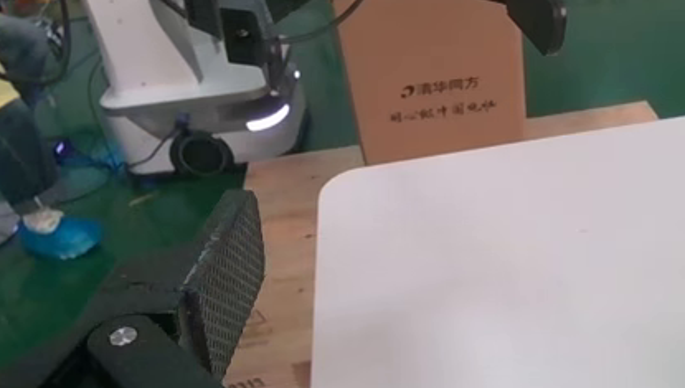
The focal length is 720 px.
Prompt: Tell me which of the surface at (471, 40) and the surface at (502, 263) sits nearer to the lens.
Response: The surface at (502, 263)

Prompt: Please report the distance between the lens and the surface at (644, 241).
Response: 0.658 metres

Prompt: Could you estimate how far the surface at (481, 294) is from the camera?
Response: 0.638 metres

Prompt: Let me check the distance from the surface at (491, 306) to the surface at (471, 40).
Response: 1.003 metres

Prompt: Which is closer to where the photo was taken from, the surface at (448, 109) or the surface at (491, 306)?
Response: The surface at (491, 306)

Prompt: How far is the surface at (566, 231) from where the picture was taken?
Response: 0.688 metres

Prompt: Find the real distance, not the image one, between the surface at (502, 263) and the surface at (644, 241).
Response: 0.139 metres

